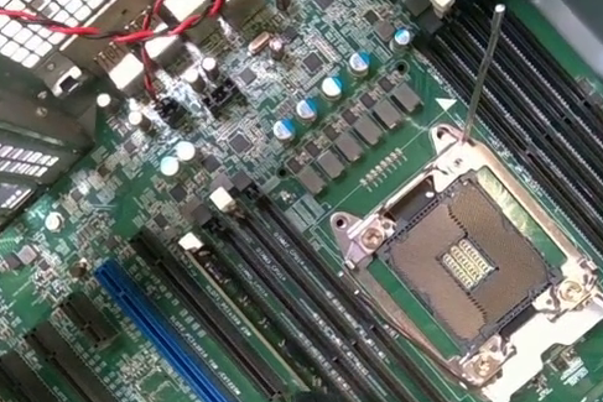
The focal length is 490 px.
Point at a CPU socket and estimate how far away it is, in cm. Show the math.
Pixel: (472, 261)
Opposite edges: (395, 328), (541, 205)
Size in the image = sqrt((541 - 395)**2 + (328 - 205)**2) = 191 px
Physical size ~ 8.0 cm
Distance from the camera = focal length * physical size / size in the image = 490 * 8.0 / 191 = 20.5 cm
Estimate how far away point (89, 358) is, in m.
0.214
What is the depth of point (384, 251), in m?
0.203
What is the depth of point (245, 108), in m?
0.210
